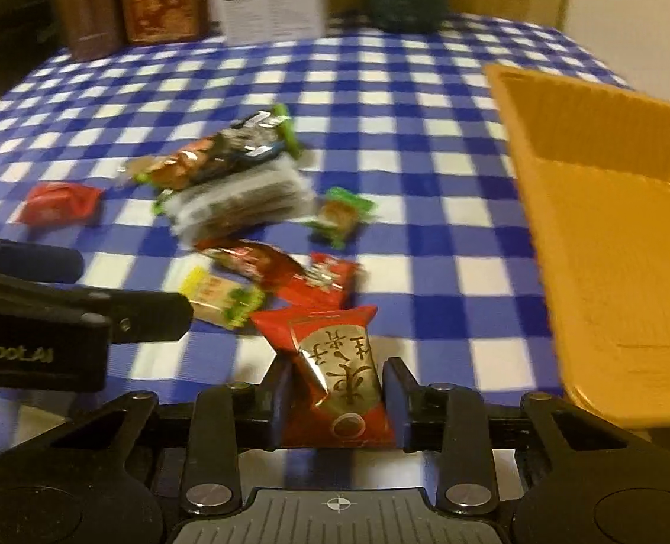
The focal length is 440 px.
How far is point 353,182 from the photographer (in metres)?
0.292

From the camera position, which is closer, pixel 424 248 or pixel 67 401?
pixel 67 401

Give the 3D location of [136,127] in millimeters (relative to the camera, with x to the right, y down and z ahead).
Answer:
(-186, -134, 368)

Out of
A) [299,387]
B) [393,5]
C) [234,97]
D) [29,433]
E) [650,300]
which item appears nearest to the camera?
[299,387]

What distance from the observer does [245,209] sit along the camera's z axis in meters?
0.251

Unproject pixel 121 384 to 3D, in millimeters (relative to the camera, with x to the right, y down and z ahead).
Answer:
(-102, 54, 190)

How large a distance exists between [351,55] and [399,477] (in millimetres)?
450

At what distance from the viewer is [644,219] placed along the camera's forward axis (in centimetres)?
26.0

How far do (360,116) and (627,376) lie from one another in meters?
0.283

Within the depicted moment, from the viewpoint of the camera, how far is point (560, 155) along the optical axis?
11.92 inches

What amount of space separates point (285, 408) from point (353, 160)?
0.230m

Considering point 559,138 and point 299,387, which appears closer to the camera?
point 299,387

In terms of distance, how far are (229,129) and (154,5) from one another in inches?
15.08

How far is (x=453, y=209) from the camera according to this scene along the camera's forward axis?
270 millimetres

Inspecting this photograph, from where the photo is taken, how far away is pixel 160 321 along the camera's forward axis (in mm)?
154

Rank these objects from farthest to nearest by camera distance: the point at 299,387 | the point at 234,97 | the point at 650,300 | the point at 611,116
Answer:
the point at 234,97 → the point at 611,116 → the point at 650,300 → the point at 299,387

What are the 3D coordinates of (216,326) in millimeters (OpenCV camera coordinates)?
(-58, 27, 211)

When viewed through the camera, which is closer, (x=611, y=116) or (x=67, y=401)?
(x=67, y=401)

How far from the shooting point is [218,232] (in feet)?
0.817

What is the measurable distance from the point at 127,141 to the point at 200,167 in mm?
128

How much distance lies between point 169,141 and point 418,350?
274mm

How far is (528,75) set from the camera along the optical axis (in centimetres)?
27.6

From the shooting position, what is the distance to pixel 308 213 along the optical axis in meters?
0.267
